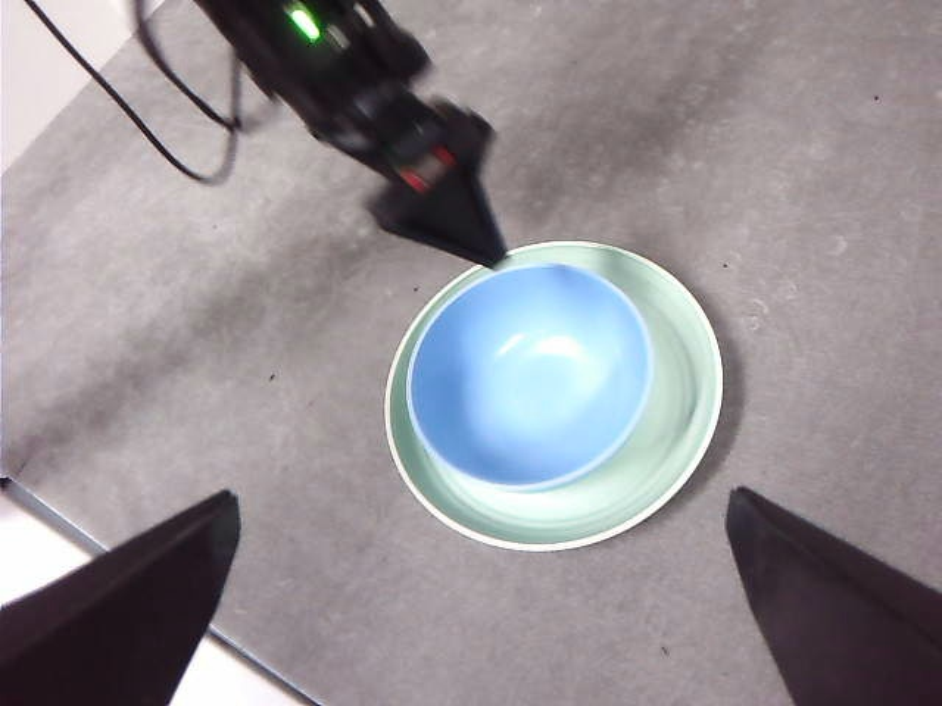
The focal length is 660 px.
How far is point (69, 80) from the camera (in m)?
0.76
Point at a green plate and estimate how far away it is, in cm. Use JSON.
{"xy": [586, 511], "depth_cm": 36.3}
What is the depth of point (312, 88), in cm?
27.6
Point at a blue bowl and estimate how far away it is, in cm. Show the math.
Position in the image: (527, 386)
Endpoints: (485, 480), (576, 268)
Span in pixels = √((576 - 485)² + (480 - 268)²) = 231 px
Actual span ≈ 13.3 cm
Depth = focal length · actual span / span in pixels = 660 · 13.3 / 231 = 38.0 cm
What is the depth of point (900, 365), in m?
0.36
